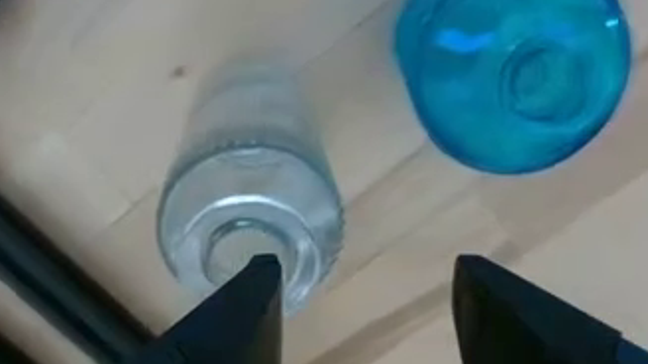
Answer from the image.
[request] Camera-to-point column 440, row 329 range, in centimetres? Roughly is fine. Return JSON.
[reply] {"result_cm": 33}
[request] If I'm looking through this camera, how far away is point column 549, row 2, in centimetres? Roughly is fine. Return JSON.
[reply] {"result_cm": 19}
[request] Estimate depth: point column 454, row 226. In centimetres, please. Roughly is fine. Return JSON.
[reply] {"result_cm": 31}
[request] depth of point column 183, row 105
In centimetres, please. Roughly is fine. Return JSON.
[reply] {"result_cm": 28}
